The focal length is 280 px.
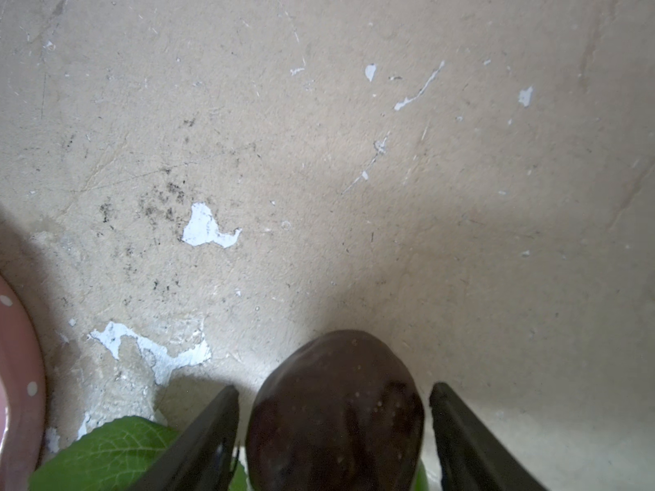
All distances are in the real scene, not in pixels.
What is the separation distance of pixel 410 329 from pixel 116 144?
180mm

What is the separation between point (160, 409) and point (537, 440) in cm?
17.6

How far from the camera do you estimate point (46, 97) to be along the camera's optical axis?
162mm

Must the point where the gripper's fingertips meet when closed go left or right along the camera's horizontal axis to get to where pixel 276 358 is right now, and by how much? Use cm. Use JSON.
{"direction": "left", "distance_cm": 2.6}

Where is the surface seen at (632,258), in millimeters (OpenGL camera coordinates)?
(129, -5, -114)

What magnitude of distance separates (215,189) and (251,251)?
0.04 metres

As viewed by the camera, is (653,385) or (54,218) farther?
(54,218)

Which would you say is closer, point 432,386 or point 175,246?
point 432,386

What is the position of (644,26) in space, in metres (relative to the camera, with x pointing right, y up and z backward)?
(0.139, 0.090, -0.118)

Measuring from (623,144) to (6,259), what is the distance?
0.32 m

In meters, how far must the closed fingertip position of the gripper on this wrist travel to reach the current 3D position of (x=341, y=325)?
0.04

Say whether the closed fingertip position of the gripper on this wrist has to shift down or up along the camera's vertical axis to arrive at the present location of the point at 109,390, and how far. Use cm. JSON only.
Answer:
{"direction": "down", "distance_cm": 2.0}

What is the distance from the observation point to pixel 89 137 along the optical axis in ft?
0.51

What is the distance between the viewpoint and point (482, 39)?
0.420 feet

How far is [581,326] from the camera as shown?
4.56 inches

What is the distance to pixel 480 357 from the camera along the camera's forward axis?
0.398ft

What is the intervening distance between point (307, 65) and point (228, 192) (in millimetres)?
72

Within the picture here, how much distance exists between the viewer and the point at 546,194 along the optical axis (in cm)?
12.0

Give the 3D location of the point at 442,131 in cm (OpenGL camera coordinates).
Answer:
(5.4, 5.0, -12.8)

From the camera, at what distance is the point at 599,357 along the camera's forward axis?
0.375ft

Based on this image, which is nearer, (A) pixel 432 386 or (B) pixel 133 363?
(A) pixel 432 386

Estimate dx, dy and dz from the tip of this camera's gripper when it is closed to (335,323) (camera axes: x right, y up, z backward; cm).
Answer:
(0.2, 1.6, -3.6)

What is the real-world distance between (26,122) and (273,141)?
151 mm

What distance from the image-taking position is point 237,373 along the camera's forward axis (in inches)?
5.40

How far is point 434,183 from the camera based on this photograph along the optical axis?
12.8 centimetres
